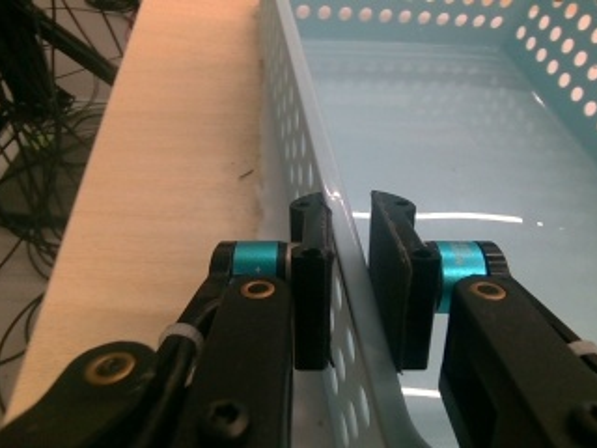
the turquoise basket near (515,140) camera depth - 263 millimetres.
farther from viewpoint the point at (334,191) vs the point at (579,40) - The point at (579,40).
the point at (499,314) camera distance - 65 millimetres.
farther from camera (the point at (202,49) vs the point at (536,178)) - The point at (202,49).
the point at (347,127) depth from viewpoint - 260 millimetres.
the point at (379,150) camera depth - 250 millimetres.
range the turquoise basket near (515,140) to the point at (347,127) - 113 millimetres.
